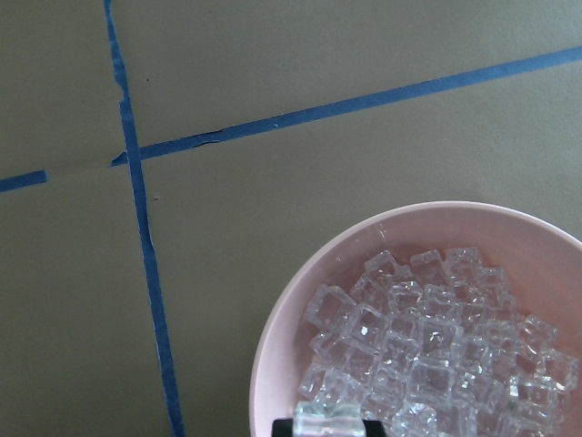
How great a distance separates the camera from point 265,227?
31.8 centimetres

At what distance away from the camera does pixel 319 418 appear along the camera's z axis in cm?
14.0

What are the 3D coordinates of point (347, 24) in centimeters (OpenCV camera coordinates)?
(4.4, -15.2, 33.1)

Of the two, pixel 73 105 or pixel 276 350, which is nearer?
pixel 276 350

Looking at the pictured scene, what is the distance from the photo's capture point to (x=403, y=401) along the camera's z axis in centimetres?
25.2

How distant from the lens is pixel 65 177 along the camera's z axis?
333 mm

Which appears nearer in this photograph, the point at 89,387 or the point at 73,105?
the point at 89,387

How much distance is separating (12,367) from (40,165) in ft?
0.517

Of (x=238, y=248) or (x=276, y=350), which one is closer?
(x=276, y=350)

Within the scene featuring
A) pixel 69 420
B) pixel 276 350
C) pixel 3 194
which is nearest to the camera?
pixel 276 350

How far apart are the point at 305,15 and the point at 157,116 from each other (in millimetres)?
142

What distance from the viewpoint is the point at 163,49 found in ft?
1.114

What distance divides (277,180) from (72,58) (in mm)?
199

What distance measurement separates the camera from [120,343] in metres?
0.316

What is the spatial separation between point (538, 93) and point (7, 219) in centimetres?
42.2

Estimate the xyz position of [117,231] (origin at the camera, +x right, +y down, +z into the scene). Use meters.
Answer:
(-0.135, 0.011, 0.325)

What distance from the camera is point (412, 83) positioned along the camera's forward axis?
322mm

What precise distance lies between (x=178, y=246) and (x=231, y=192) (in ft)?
0.188

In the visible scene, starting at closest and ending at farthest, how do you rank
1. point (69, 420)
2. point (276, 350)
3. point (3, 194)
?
point (276, 350), point (69, 420), point (3, 194)

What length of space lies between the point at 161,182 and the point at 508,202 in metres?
0.262

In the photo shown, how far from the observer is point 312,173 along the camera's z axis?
0.320m

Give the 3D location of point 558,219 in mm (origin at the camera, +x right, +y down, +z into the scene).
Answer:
(194, 2, 305)

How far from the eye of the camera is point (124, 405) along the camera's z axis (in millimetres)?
311
